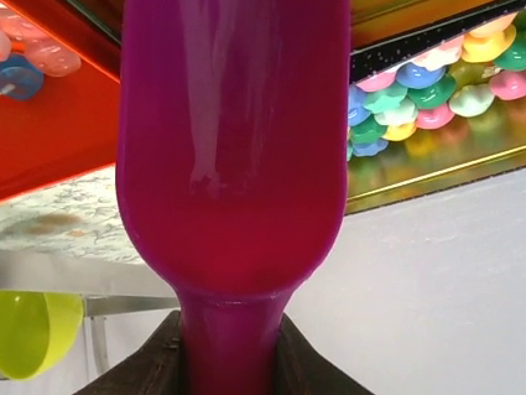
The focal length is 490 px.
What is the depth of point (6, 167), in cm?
22.0
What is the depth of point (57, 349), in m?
0.418
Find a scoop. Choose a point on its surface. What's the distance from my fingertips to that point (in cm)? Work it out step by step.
Where the fingertips would meet: at (229, 308), depth ≈ 14.9 cm
Scoop: at (232, 175), depth ≈ 10.5 cm
Ahead = object depth − fingertip depth = 10.5 − 14.9 = -4.4 cm
Right of the fingertips ≈ 0.1 cm
Down from the fingertips ≈ -3.4 cm
Straight-line distance = √(ahead² + right² + down²) = √((-4.4)² + 0.1² + (-3.4)²) = 5.6 cm
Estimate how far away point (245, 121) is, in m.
0.101
